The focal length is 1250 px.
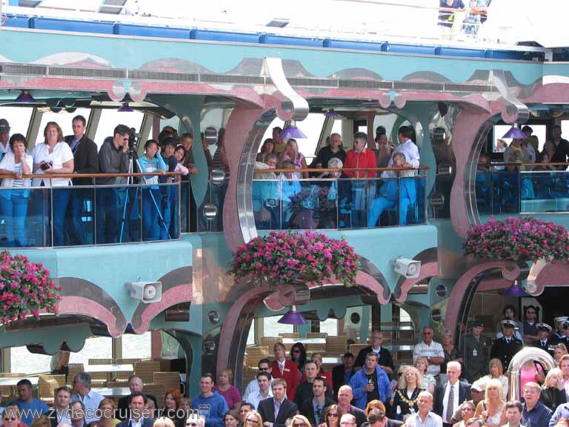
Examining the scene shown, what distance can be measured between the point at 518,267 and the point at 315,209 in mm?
4523

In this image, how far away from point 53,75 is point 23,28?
2.49 ft

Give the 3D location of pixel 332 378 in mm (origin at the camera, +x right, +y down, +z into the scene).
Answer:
(780, 2689, 20422)

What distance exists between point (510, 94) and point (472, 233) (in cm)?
265

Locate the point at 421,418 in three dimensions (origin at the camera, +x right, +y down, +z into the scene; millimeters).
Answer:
(1634, 2436, 14883)

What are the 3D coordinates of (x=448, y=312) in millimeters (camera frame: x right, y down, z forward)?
(3155, 1901, 24062)

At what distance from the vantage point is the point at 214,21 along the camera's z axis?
19.7 meters

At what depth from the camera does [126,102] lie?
19.6 metres

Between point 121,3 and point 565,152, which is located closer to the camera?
point 121,3

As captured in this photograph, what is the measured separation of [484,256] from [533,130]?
230 inches

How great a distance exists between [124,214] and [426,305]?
7726 mm

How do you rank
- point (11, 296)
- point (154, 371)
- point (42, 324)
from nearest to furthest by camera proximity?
point (11, 296)
point (42, 324)
point (154, 371)

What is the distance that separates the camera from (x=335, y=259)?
19.4 metres

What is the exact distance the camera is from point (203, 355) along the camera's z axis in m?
20.5

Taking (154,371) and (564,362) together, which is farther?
(154,371)

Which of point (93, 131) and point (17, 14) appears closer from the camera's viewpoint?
point (17, 14)

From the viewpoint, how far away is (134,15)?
1886 centimetres

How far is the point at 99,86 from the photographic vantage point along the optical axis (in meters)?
18.0

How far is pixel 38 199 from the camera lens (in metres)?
17.2

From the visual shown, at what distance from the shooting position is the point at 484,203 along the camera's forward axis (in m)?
24.2

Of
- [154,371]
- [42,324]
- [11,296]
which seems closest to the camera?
[11,296]

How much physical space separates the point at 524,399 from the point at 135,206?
6.25 m

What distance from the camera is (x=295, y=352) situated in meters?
20.8
